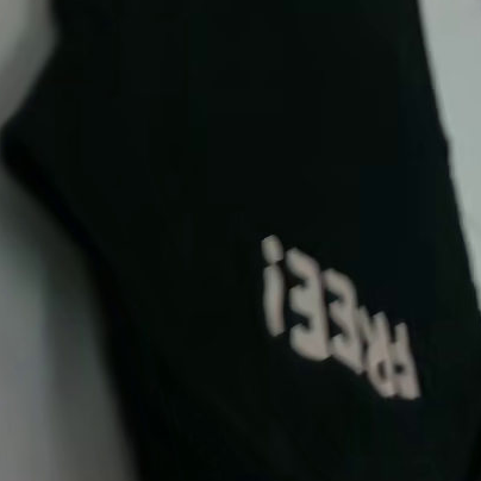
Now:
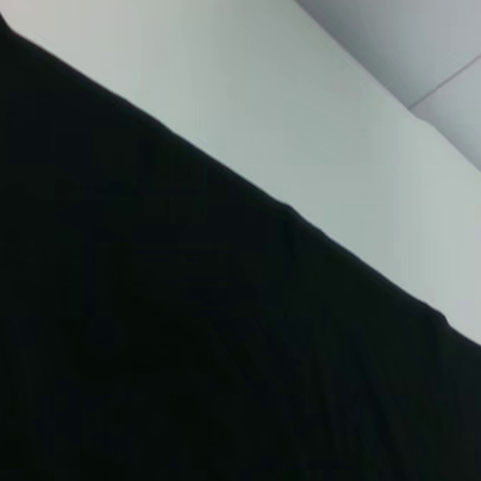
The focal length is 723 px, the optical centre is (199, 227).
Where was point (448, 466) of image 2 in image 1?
[392, 100]
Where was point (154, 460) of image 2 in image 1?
[219, 6]
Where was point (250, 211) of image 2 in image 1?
out of view
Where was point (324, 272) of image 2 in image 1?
out of view
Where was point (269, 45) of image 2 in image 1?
out of view
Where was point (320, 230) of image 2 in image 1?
out of view
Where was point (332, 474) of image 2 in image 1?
[323, 70]
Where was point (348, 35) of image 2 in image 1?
out of view
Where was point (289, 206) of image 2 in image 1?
out of view
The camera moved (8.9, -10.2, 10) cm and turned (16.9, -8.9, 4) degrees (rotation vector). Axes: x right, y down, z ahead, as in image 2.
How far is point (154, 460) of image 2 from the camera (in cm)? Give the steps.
In image 1: (219, 6)
Lens distortion: small
Corrected for the turn = (219, 6) rotated by (-16.9, 8.9, -4) degrees = (322, 220)
Disparity in y = 220 − 460 = -240 px
Pixels from centre = 220 − 227 = -7 px
Depth = (focal length × move down − pixels from centre × move ahead) / disparity = (723 × (-10.2) − (-7) × 10) / (-240) = (-7374.6 − (-70)) / (-240) = -7304.6 / (-240) = 30.4 cm
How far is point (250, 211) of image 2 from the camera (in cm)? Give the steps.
In image 1: out of view, so can't triangulate
Depth by eye ≈ 48.1 cm
